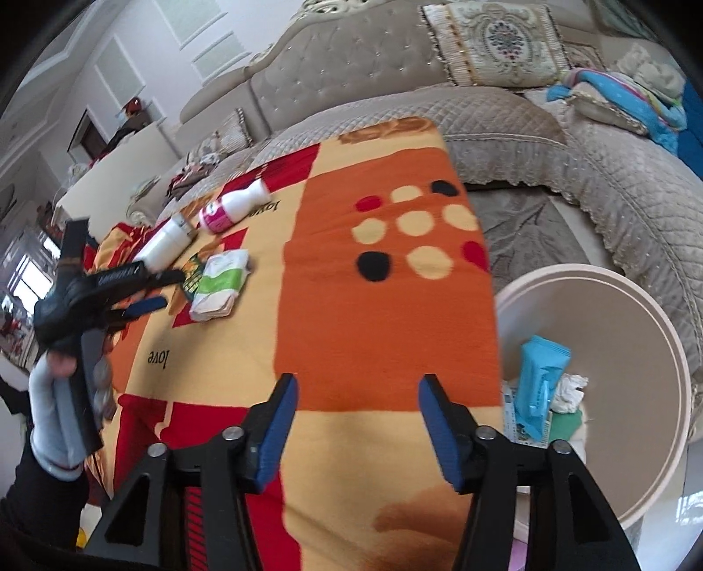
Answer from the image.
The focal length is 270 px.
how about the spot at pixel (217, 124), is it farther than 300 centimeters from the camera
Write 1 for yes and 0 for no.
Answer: 0
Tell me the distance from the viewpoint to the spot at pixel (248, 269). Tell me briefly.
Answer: Looks like 26.8 centimeters.
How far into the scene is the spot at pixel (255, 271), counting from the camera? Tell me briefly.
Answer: It's about 26.5 centimeters away.
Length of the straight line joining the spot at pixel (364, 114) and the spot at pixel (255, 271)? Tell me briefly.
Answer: I get 96.8 centimeters.
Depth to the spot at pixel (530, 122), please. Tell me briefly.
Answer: I'd say 62.3 centimeters.
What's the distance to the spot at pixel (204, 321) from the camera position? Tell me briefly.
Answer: I'd estimate 25.3 centimeters.
